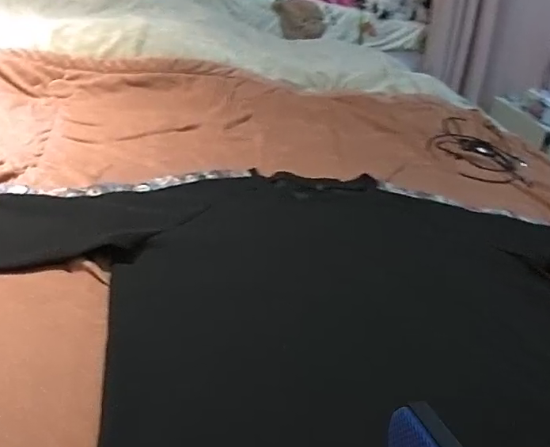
> Range to the surface at [470, 210]?
Depth: 0.73 m.
> Range to the surface at [403, 160]?
Depth: 0.88 m.
> Range to the surface at [496, 51]?
Depth: 1.71 m.
> Range to the surface at [119, 47]?
Depth: 0.98 m.
> Range to the surface at [388, 39]?
Depth: 1.75 m.
